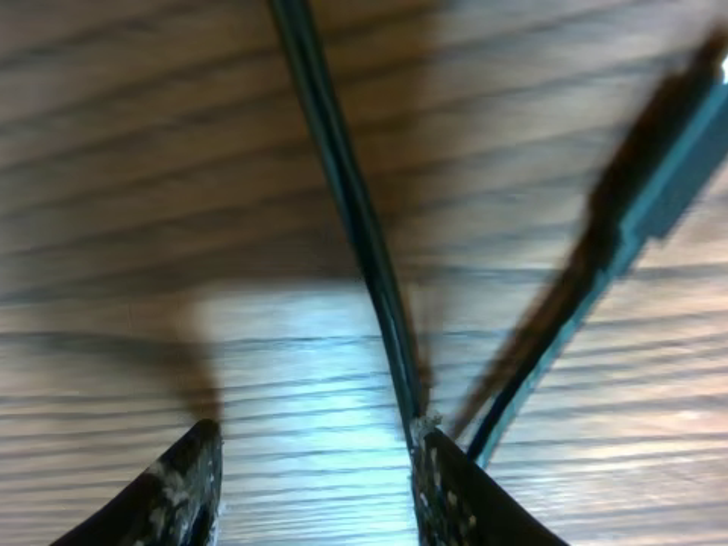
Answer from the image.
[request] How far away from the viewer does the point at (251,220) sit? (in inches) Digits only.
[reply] 3.0
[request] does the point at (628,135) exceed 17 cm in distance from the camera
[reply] No
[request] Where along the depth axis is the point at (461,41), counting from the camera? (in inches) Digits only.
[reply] 2.6
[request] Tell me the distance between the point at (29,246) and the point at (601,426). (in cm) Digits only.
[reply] 11.2
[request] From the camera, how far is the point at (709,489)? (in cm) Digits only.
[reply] 11.7
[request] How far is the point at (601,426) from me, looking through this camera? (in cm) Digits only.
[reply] 10.4
